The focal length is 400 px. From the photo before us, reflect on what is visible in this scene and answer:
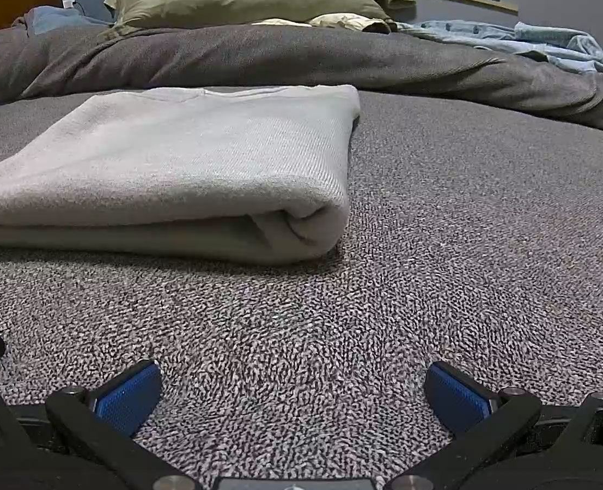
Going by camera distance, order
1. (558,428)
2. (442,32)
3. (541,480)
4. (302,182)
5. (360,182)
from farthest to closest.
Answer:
1. (442,32)
2. (360,182)
3. (302,182)
4. (558,428)
5. (541,480)

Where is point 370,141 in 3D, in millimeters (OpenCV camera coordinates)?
(66, -99, 382)

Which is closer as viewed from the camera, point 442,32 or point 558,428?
point 558,428

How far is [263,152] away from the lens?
217 mm

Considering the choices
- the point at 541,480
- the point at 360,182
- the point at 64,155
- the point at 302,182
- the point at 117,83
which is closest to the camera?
the point at 541,480

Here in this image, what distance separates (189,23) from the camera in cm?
86.8

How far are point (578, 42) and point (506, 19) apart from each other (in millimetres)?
1599

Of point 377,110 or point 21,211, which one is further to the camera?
point 377,110

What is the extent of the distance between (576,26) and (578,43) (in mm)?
1701

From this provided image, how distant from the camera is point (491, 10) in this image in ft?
6.588

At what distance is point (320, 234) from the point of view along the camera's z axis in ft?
0.652

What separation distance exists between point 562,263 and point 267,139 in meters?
0.187

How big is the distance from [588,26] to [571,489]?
2.860 m

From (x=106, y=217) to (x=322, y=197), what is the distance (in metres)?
0.123

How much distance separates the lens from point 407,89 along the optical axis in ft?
2.232

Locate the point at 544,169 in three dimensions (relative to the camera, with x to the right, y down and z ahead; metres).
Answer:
(0.244, -0.079, 0.355)

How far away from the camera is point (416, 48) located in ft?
2.252

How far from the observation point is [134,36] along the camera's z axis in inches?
31.04

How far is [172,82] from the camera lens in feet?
2.484

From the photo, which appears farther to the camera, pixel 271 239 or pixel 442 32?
pixel 442 32

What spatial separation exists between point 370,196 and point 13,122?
71.6 centimetres

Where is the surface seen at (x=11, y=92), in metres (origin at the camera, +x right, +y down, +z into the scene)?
(-0.767, -0.424, 0.835)

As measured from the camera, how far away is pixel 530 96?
645 millimetres
